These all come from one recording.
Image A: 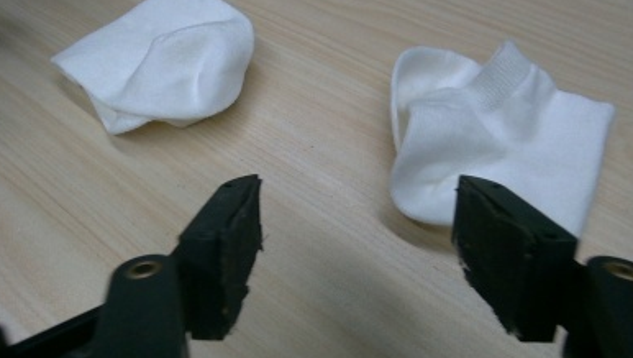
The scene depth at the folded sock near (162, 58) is sixteen centimetres.
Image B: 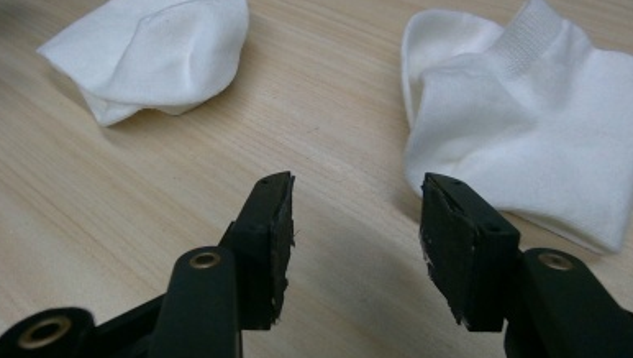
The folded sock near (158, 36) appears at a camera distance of fifteen centimetres.
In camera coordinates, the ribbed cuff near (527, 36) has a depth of thirteen centimetres.
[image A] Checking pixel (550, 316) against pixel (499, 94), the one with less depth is pixel (550, 316).
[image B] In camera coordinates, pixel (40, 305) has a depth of twelve centimetres.
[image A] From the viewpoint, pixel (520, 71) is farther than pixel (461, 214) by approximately six centimetres.
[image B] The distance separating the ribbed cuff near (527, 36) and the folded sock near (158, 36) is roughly fourteen centimetres.
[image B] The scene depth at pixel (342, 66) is sixteen centimetres.
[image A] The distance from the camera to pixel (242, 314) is thirteen centimetres.
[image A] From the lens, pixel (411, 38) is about twenty centimetres away.
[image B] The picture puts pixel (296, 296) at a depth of twelve centimetres.
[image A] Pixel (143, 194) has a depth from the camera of fifteen centimetres.
